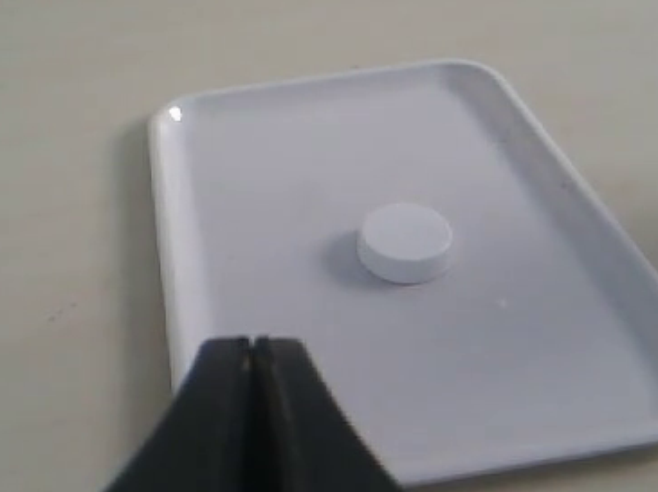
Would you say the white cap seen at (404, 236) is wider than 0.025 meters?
yes
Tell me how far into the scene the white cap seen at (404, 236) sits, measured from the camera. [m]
0.381 meters
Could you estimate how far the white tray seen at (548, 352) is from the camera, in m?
0.340 meters
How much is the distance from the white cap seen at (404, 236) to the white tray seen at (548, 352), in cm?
7.5 centimeters
